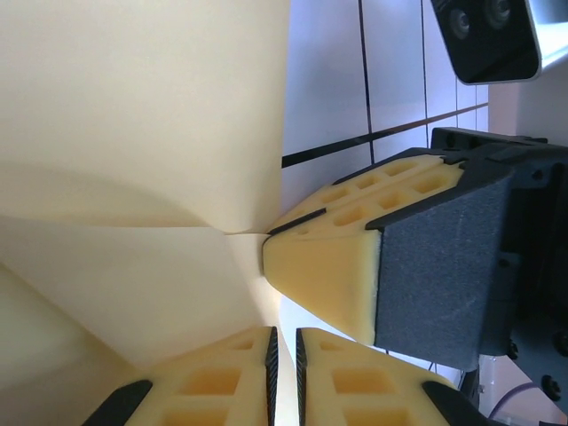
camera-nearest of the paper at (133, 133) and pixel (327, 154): The paper at (133, 133)
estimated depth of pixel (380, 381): 7.0 cm
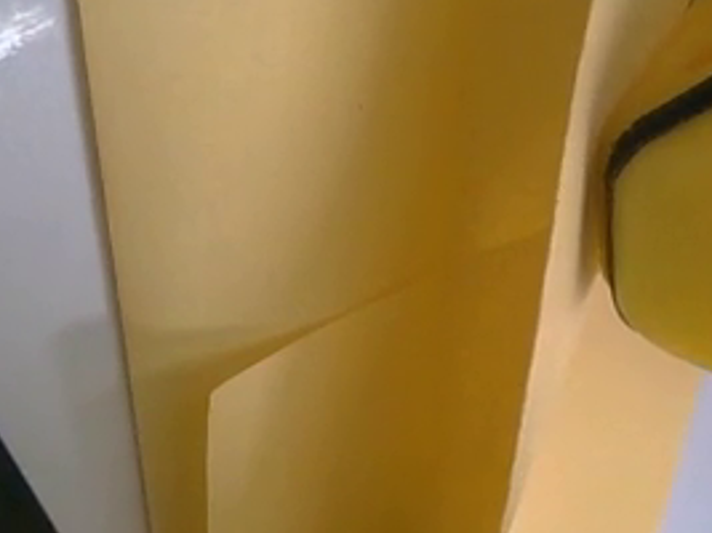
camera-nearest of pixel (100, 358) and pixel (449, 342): Pixel (100, 358)
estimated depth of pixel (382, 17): 9.4 cm
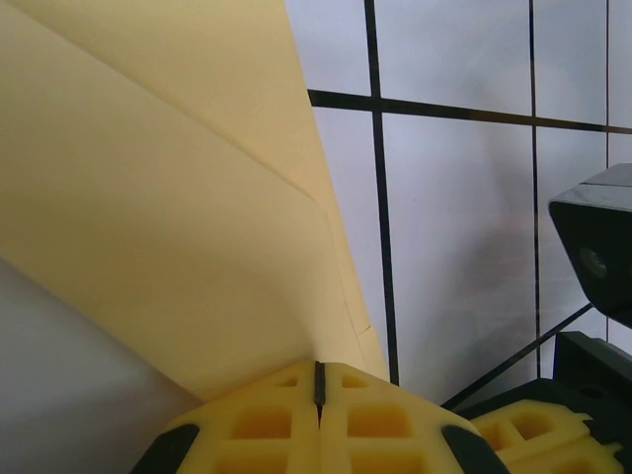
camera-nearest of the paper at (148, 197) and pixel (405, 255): The paper at (148, 197)
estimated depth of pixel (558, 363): 14.9 cm
